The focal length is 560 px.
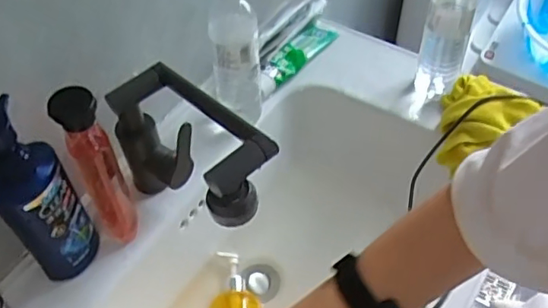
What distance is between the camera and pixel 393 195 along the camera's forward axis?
0.793 meters

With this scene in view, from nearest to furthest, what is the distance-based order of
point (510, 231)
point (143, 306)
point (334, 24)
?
point (510, 231)
point (143, 306)
point (334, 24)

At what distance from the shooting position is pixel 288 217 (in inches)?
31.51

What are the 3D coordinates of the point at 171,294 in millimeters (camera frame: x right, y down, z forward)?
(-133, 182, 740)

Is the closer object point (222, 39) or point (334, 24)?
point (222, 39)

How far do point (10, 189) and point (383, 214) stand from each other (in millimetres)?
481

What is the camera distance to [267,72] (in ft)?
2.675

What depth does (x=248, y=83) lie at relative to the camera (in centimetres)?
78.2

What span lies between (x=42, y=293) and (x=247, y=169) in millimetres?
290

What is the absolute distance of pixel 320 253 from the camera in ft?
2.591

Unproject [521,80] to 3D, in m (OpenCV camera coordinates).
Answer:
(0.591, -0.176, 1.326)

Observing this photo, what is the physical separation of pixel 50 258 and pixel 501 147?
48.2 centimetres

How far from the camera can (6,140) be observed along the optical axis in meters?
0.504

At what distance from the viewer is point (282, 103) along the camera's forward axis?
814mm

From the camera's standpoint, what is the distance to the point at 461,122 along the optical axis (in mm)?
738

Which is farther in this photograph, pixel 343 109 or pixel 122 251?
pixel 343 109

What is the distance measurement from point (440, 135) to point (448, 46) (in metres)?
0.123

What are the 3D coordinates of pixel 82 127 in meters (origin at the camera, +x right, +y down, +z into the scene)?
(-0.188, -0.026, 0.563)

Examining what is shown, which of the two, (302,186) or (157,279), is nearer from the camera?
(157,279)

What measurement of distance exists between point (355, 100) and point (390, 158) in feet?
0.322

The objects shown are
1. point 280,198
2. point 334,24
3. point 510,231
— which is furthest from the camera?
point 334,24

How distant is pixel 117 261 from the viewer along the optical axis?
686 mm

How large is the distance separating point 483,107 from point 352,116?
178 mm
